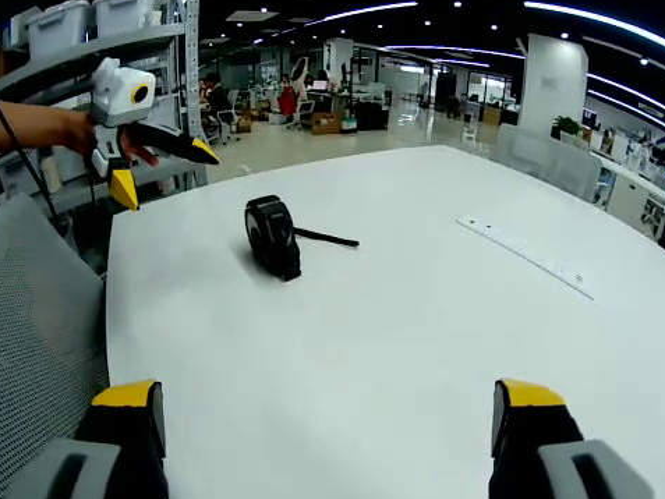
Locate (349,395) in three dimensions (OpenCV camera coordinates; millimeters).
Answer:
(15, 128, 237)

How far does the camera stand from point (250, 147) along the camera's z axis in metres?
4.148

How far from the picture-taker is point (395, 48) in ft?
17.795

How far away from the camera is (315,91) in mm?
5309

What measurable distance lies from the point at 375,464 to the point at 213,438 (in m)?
0.130

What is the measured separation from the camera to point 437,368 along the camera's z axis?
258 millimetres

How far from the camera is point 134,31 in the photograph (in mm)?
625

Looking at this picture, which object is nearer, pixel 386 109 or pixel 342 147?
pixel 342 147

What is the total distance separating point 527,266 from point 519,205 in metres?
0.298

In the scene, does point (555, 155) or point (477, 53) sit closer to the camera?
point (555, 155)

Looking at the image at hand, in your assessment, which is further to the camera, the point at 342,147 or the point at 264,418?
the point at 342,147

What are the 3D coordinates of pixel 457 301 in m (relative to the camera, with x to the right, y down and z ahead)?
(0.156, 0.065, 0.340)

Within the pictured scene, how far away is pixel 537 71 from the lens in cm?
380.5

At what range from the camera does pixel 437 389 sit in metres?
0.238

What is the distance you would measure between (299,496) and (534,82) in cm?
629.5

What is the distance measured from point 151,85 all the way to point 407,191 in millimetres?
549

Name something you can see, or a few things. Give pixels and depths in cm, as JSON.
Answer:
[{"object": "tape measure", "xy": [273, 233], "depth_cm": 34.9}]

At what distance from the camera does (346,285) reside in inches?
14.45
